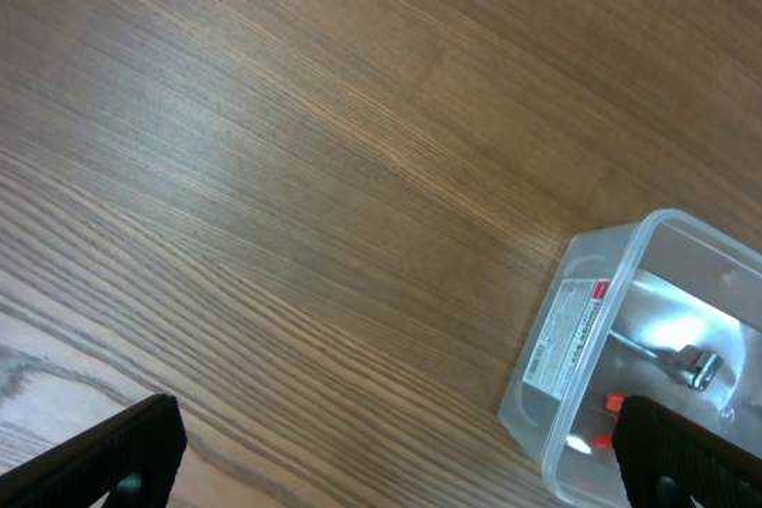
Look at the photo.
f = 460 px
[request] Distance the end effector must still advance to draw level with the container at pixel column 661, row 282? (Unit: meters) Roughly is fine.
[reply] About 0.26 meters.
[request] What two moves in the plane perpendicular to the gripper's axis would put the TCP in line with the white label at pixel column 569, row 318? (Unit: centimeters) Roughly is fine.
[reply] The gripper should go 11 centimeters right and 10 centimeters down.
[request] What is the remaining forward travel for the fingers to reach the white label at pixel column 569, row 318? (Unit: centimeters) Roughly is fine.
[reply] Still 18 centimeters.
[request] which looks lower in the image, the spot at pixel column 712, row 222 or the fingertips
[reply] The fingertips are lower in the image.
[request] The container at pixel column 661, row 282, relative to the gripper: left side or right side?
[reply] I'm going with right.
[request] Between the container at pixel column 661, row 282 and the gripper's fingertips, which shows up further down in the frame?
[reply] In the frame, the gripper's fingertips appear further down.
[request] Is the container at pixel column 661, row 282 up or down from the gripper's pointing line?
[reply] To aim directly at the container at pixel column 661, row 282, the end effector must shift, in its own frame, down.
